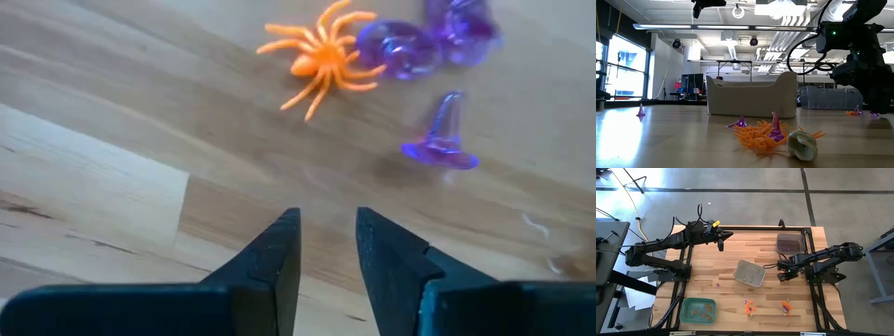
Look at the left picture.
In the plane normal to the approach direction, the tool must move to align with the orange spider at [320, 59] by 1 cm left and 5 cm up.
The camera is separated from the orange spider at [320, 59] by 9 cm.
